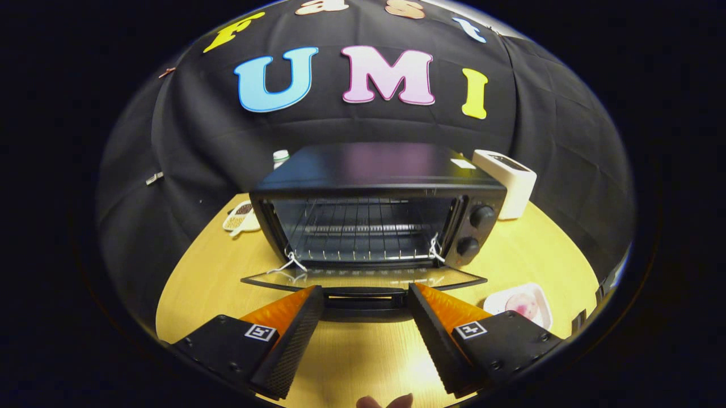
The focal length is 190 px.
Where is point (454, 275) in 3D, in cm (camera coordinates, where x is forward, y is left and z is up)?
(28.8, -15.5, -13.2)

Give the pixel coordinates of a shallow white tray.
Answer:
(522,305)

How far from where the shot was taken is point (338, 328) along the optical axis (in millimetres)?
222

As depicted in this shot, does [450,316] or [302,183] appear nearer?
[450,316]

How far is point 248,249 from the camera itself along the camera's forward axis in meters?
0.359

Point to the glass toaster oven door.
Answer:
[363, 278]

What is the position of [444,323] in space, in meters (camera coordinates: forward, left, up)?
(0.076, -0.041, -0.069)

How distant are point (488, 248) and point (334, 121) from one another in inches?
25.53

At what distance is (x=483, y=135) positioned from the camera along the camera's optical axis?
70.3 cm

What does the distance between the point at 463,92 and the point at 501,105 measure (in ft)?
0.910

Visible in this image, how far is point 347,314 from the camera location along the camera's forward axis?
129 millimetres

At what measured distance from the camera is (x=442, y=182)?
20.0 cm

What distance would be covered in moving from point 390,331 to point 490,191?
0.260 metres

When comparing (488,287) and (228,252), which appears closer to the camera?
(488,287)

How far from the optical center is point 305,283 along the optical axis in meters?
0.291

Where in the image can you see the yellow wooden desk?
(351, 363)

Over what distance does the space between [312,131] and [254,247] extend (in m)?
0.494

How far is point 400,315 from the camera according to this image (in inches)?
5.08

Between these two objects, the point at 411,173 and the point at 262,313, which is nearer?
the point at 262,313

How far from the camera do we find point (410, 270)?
0.303 m
